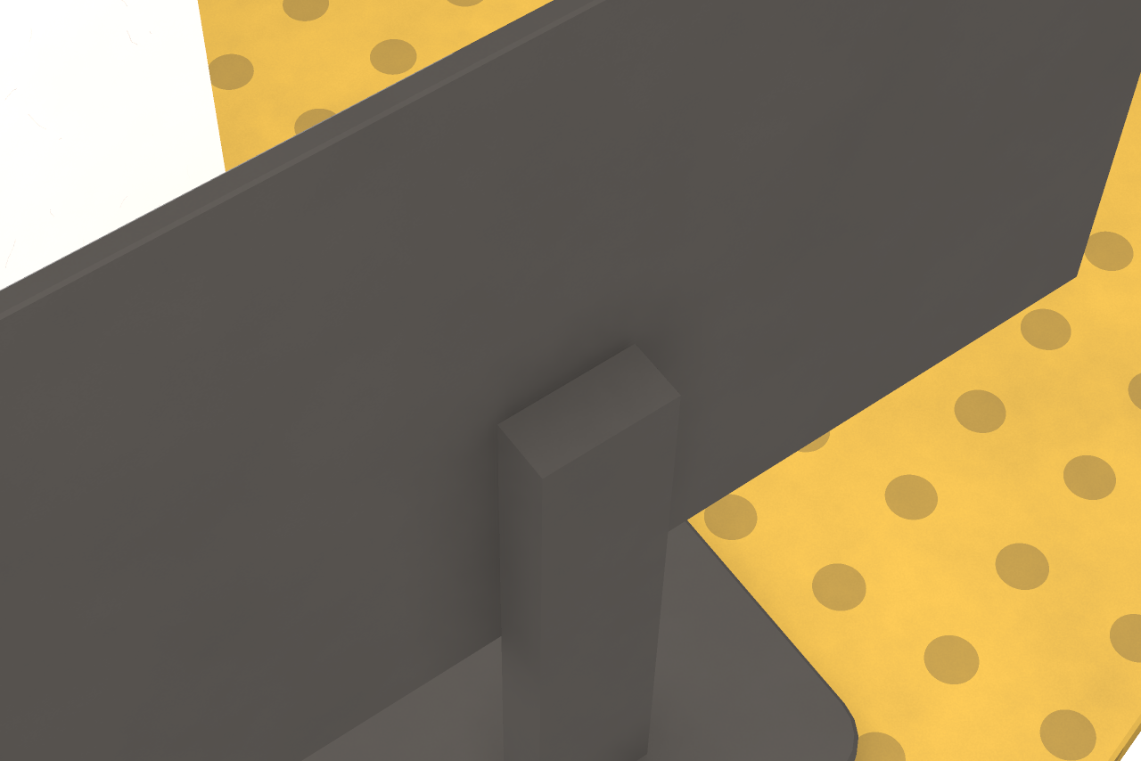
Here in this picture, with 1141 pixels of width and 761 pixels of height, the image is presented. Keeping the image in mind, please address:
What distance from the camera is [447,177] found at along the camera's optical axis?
0.674 meters

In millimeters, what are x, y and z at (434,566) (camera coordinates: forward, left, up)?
(839, 46, -63)

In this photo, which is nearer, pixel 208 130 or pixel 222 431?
pixel 222 431

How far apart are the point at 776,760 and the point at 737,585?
0.274ft

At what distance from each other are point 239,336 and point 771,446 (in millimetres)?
324

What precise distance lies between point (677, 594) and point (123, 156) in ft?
0.982

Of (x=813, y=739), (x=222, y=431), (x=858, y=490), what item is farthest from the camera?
(x=858, y=490)

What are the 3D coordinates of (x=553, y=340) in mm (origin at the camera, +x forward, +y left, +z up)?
(777, 5, 13)

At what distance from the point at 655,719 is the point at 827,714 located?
0.072 m

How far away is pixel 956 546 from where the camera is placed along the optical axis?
3.579 feet

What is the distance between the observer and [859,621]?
42.10 inches

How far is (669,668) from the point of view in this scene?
1044 mm

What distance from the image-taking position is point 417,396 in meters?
0.749

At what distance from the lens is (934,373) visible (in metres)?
1.142

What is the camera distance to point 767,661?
3.434 ft

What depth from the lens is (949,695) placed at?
1050mm

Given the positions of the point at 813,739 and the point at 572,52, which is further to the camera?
the point at 813,739

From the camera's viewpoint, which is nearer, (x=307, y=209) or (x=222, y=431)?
(x=307, y=209)

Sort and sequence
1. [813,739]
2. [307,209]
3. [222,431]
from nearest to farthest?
1. [307,209]
2. [222,431]
3. [813,739]

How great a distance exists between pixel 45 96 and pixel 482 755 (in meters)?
0.321

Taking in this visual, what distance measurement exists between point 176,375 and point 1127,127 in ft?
2.275

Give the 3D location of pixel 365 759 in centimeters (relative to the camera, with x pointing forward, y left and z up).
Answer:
(101.9, 8.5, -15.7)

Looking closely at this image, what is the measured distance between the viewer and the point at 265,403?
699 mm
